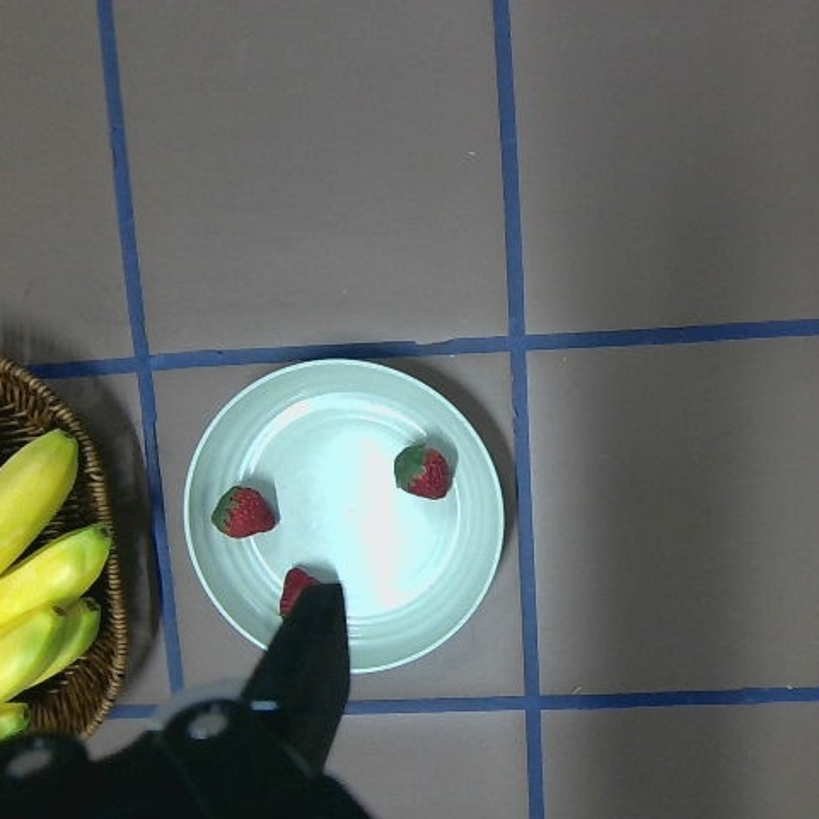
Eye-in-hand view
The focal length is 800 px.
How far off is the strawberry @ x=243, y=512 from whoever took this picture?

0.490 meters.

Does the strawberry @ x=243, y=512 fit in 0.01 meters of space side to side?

No.

